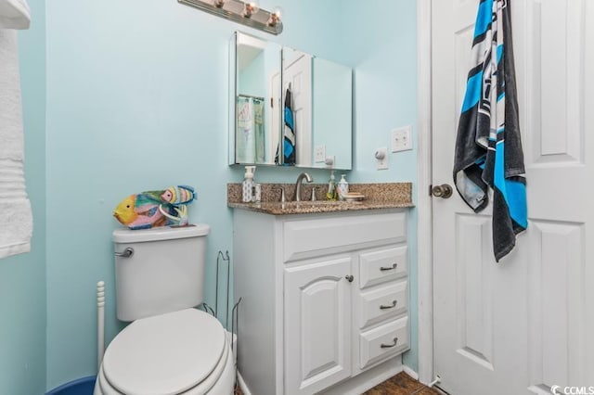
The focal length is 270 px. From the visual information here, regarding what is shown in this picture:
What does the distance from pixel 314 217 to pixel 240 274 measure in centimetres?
52

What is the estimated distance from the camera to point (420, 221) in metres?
1.33

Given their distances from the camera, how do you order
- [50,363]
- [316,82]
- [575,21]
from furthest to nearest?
[316,82] > [50,363] > [575,21]

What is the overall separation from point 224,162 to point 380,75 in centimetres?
102

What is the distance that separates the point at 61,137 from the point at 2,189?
77 centimetres

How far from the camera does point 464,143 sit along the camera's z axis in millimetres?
1104

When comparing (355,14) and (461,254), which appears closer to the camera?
(461,254)

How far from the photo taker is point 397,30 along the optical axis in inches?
56.9

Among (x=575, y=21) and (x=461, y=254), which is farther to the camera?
(x=461, y=254)

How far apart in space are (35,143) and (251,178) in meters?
0.85

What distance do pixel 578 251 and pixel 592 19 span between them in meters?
0.73

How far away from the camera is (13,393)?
2.61ft

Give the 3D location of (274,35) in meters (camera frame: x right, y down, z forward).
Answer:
(-0.14, -0.97, 1.62)

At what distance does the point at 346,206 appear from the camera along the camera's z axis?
120cm

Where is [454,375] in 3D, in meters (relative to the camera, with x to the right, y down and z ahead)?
(0.72, 0.81, 1.23)

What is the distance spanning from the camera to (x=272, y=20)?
5.12 feet

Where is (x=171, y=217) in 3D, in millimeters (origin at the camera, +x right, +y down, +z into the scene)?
(-570, 90, 1223)

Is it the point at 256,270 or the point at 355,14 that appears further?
the point at 355,14

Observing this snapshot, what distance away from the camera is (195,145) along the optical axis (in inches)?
54.2

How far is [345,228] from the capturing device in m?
1.17

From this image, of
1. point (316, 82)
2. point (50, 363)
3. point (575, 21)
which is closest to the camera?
point (575, 21)

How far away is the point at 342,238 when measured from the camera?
1.16m

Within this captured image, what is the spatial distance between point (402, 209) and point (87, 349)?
5.16ft
